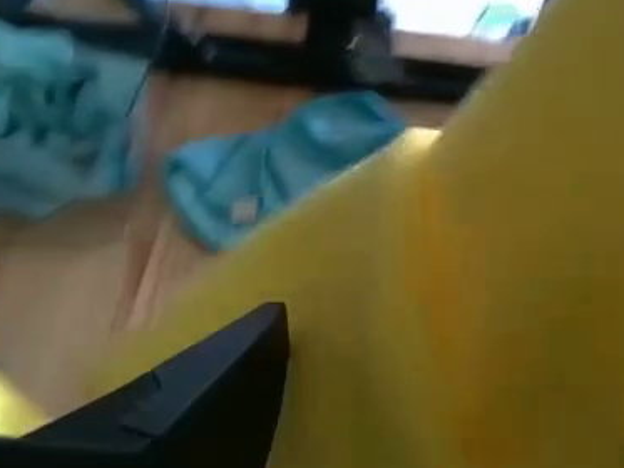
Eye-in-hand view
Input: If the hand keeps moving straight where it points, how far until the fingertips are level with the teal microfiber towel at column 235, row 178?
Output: ~14.4 in
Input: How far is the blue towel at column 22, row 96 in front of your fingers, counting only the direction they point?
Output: ~13.1 in
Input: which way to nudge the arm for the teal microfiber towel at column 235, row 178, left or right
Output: left
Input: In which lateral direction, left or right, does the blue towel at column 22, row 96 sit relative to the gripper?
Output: left
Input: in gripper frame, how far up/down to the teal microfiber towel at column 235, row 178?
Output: down: 2.6 in
